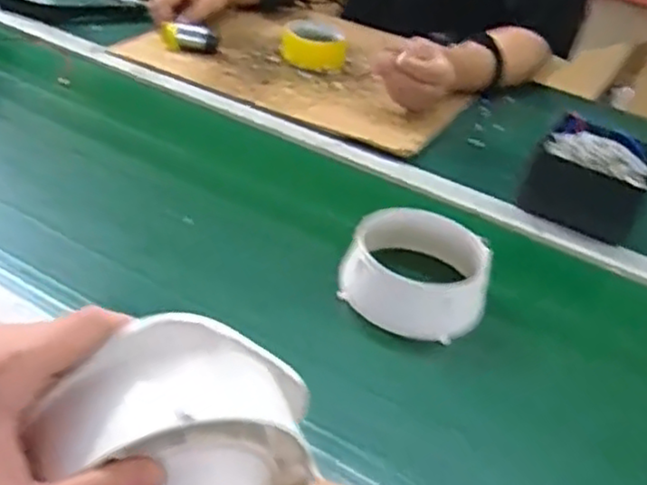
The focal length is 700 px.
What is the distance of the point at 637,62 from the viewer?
1.780 m

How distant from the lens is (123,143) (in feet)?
2.595

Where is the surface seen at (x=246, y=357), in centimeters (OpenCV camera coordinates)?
(-3.6, 5.4, 32.8)

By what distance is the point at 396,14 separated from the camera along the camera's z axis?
50.36 inches

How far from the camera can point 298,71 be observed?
1.020 metres

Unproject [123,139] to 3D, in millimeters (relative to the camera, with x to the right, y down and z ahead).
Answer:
(-229, -117, 797)

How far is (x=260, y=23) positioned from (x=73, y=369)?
0.983 meters

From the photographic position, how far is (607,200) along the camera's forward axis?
760mm

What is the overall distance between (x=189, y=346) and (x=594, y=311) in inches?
17.57

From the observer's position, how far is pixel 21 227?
66.8 cm

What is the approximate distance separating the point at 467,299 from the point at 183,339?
33.2 cm

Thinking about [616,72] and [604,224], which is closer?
[604,224]

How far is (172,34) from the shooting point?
101.1 centimetres

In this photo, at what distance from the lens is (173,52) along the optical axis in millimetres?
1003

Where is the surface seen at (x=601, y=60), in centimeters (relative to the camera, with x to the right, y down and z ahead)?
(66.4, -43.6, 173.5)

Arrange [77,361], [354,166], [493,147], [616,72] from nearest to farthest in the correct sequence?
[77,361]
[354,166]
[493,147]
[616,72]

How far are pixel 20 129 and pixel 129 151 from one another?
0.127m

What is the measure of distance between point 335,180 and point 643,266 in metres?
0.334

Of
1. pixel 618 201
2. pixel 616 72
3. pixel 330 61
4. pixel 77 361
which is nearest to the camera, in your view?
pixel 77 361

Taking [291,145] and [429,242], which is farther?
[291,145]

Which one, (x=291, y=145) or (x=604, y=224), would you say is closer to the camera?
(x=604, y=224)

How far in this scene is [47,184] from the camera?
2.373ft

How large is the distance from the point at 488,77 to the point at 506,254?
40.5 centimetres
